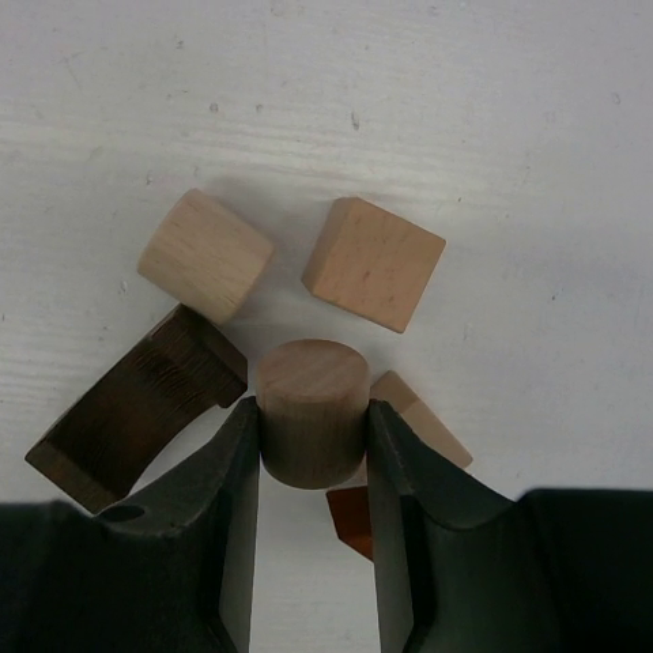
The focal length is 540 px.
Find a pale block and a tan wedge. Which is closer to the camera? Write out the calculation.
Pale block: pixel (206, 253), depth: about 14.0 cm
Tan wedge: pixel (429, 426), depth: about 17.4 cm
Comparison: 14.0 < 17.4
Answer: pale block
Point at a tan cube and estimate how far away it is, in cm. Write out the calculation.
Location: (374, 263)
Edges: (350, 311), (394, 213)
Span in the image = sqrt((394 - 350)^2 + (311 - 213)^2) = 107 px
True span: about 2.9 cm
Distance = focal length * true span / span in the image = 540 * 2.9 / 107 = 14.6 cm
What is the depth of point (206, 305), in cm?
14.6
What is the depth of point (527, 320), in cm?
18.6
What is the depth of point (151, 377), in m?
0.15
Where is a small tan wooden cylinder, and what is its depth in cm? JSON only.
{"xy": [310, 400], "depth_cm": 12.6}
